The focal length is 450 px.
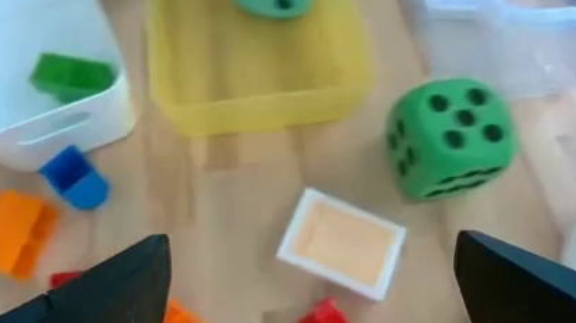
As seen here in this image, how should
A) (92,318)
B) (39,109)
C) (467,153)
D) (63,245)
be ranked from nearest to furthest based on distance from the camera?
1. (92,318)
2. (467,153)
3. (63,245)
4. (39,109)

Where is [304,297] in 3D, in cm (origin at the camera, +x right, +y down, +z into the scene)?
(1.4, 11.1, 36.8)

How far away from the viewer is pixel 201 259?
377 millimetres

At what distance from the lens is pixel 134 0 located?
1.619 ft

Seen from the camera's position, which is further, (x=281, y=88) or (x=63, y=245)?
(x=281, y=88)

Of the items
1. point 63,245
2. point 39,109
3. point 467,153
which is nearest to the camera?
point 467,153

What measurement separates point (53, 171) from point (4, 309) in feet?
0.39

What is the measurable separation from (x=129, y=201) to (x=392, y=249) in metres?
0.23

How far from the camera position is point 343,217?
37.8 centimetres

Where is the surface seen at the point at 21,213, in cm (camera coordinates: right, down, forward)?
(-21.1, 4.1, 35.3)

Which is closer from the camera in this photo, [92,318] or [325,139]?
[92,318]

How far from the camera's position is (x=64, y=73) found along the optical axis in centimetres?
39.7

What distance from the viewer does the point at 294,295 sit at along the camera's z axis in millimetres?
368

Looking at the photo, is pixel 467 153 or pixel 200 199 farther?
pixel 200 199

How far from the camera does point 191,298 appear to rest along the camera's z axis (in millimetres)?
363

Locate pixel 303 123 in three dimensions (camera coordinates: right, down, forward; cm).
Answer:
(1.4, -3.6, 42.9)

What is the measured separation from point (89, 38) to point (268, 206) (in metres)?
0.25

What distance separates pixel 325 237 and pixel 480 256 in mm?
278

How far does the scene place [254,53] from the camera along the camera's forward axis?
0.47 m

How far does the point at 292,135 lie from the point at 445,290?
0.19 metres

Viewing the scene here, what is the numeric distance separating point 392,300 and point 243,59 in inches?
10.66

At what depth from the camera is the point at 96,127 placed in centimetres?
38.1

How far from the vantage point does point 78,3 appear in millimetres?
468
